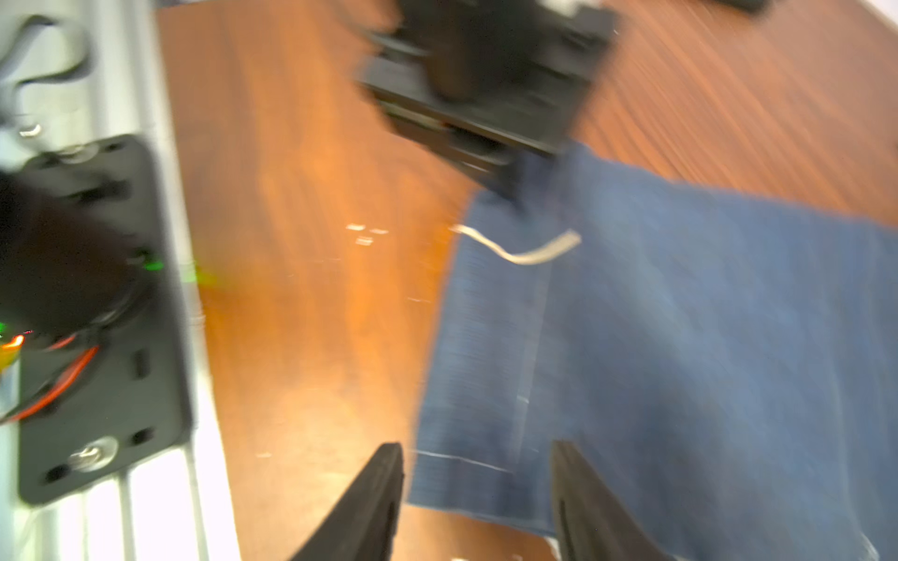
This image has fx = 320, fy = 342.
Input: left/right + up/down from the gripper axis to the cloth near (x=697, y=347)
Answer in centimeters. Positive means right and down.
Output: (+14.6, +3.1)
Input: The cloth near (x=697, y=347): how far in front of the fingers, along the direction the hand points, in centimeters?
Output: 9.2
